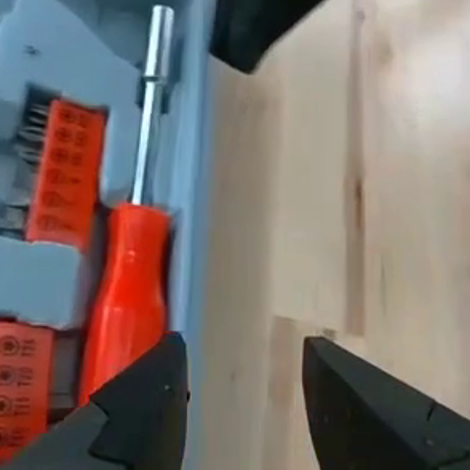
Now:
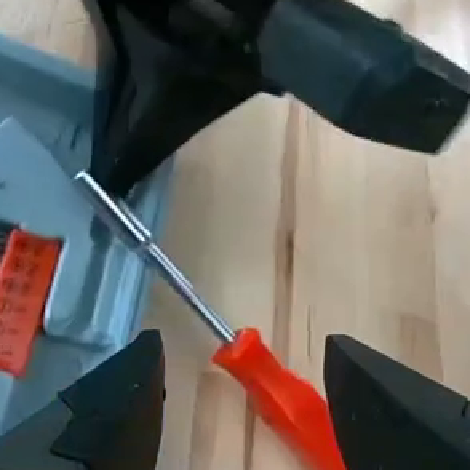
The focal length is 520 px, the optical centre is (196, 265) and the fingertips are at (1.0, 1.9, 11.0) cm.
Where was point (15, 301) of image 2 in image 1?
[67, 172]
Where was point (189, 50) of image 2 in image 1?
out of view
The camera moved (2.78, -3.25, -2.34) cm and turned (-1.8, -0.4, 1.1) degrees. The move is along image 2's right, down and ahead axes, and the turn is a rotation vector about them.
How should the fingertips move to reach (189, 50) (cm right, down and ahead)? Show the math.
In image 1: out of view, so can't triangulate
Estimated depth ~ 15.9 cm
Right of the camera = (x - centre x) * depth / focal length = (189 - 196) * 15.9 / 520 = -0.2 cm
Down from the camera = (y - centre y) * depth / focal length = (50 - 265) * 15.9 / 520 = -6.6 cm
Offset = (right, down, depth) - fingertips = (-0.2, -6.6, 15.9) - (1.0, 1.9, 11.0) = (-1.2, -8.5, 4.9) cm
Between the fingers? no
